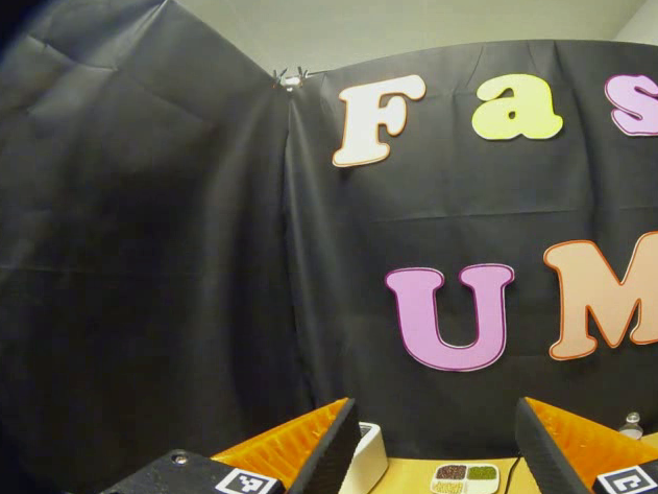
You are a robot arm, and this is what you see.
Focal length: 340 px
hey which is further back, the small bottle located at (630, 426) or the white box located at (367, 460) The white box is the more distant one.
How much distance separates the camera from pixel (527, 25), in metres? Looks like 1.152 metres.
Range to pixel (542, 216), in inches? Around 24.3 inches.
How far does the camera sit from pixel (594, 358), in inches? Depth: 20.6 inches.
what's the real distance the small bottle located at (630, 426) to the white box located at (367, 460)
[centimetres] Roughly 57.9 centimetres in a straight line.
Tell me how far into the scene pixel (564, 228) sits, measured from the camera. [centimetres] Depth: 59.0 centimetres.
